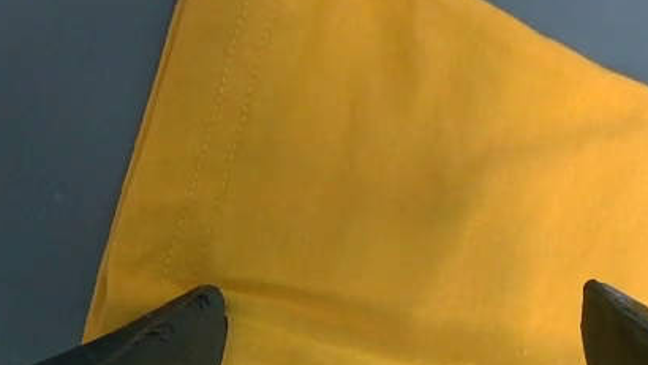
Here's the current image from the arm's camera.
How far sideways must you move the gripper to be aligned with the shirt @ (x=419, y=204)?
Answer: 0.6 centimetres to the right.
Looking down the gripper's axis, how far ahead of the tips is the shirt @ (x=419, y=204)?
Answer: About 3.5 centimetres.
